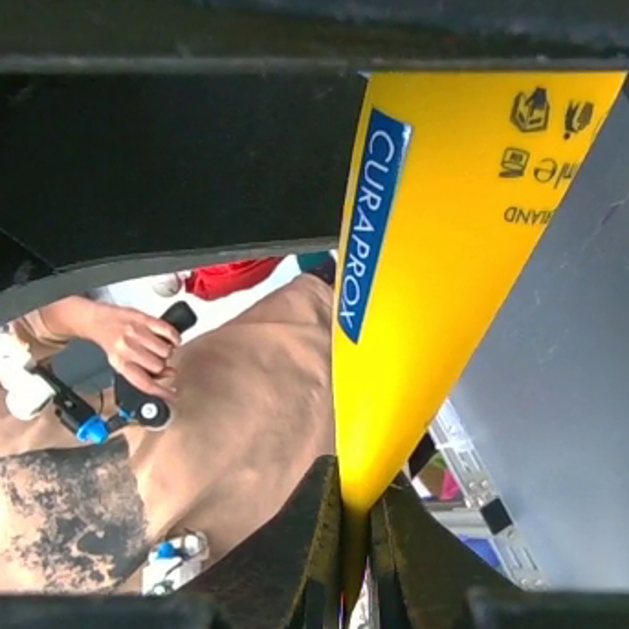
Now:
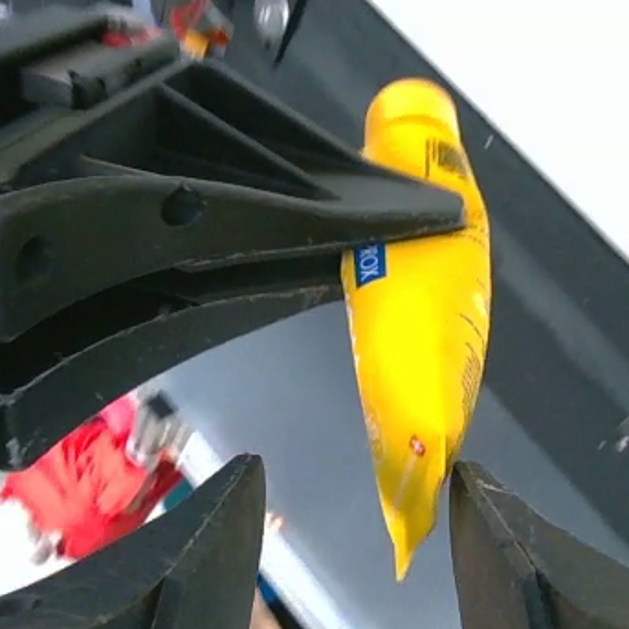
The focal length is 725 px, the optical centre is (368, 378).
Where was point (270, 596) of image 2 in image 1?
hidden
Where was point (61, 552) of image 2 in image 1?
[191, 288]
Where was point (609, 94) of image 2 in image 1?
out of view
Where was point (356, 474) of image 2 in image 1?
hidden
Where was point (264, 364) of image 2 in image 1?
hidden
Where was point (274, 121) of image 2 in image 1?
moved
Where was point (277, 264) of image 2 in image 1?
moved
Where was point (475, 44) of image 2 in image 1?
out of view
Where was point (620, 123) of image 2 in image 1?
out of view
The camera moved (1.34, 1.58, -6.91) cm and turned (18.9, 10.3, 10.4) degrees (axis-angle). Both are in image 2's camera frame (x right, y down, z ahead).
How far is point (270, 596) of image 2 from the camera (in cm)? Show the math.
In image 1: hidden, so can't triangulate
Estimated depth ≈ 97.7 cm
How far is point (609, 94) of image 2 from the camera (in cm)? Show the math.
In image 1: out of view, so can't triangulate
Estimated depth ≈ 34.9 cm
